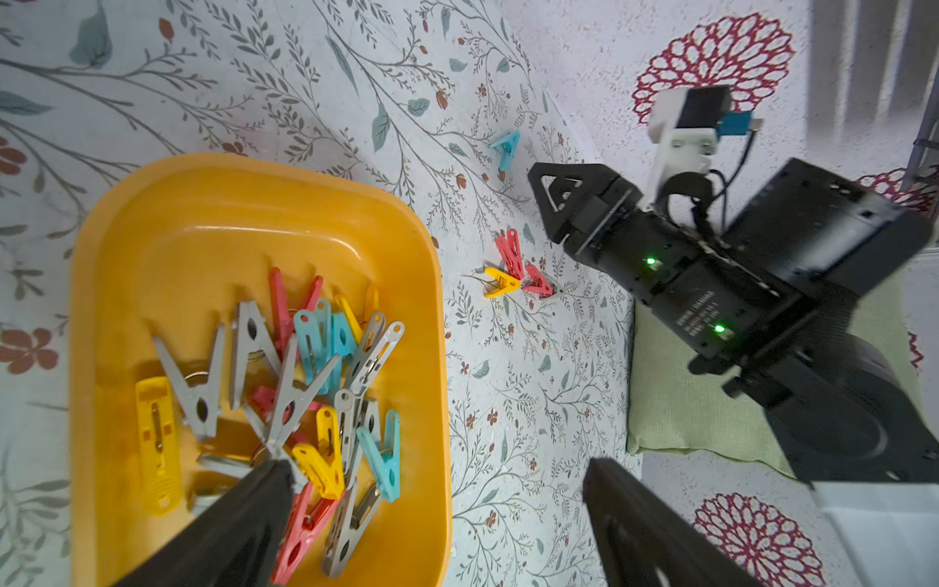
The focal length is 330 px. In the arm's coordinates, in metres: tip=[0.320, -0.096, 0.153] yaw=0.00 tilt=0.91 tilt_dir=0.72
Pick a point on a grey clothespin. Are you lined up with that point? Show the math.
Grey clothespin: at (197, 398)
Going straight down, the gripper lands at: (291, 401)
Error right in the picture ≈ -0.042 m
Error up in the picture ≈ 0.006 m
Picture right, in the arm's axes = (cos(yaw), sin(yaw)) = (cos(0.00), sin(0.00)) = (1.000, 0.000)
Picture up, in the arm's axes = (-sin(yaw), cos(yaw)) = (0.000, 1.000)
Move = error right × picture right + error up × picture up = -0.042 × (1.000, 0.000) + 0.006 × (0.000, 1.000) = (-0.042, 0.006) m
Goal = tip + move = (0.320, -0.096) + (-0.042, 0.006) = (0.278, -0.090) m
Length of the move = √((-0.042)² + 0.006²) = 0.042 m
Lined up (within 0.02 m)? 0.042 ≥ 0.02, so no
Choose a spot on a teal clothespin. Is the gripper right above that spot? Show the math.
Teal clothespin: at (383, 461)
Going straight down, the gripper lands at: (291, 401)
Error right in the picture ≈ 0.062 m
Error up in the picture ≈ -0.048 m
Picture right, in the arm's axes = (cos(yaw), sin(yaw)) = (cos(0.00), sin(0.00)) = (1.000, 0.000)
Picture up, in the arm's axes = (-sin(yaw), cos(yaw)) = (0.000, 1.000)
Move = error right × picture right + error up × picture up = 0.062 × (1.000, 0.000) + (-0.048) × (0.000, 1.000) = (0.062, -0.048) m
Goal = tip + move = (0.320, -0.096) + (0.062, -0.048) = (0.382, -0.144) m
Length of the move = √(0.062² + (-0.048)²) = 0.078 m
Lined up (within 0.02 m)? 0.078 ≥ 0.02, so no
